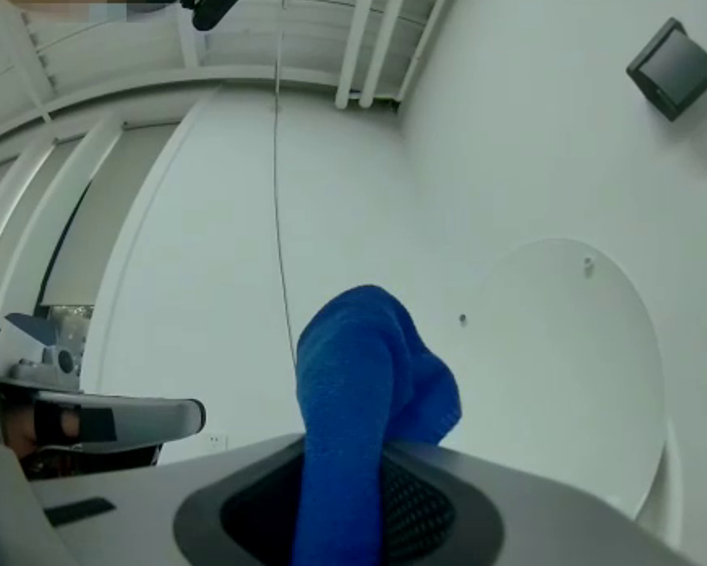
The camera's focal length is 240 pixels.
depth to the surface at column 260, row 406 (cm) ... 76.1
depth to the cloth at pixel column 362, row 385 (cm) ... 8.8
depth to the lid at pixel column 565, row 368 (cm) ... 26.5
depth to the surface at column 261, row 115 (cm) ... 146.1
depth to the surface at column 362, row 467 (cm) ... 7.2
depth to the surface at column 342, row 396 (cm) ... 8.4
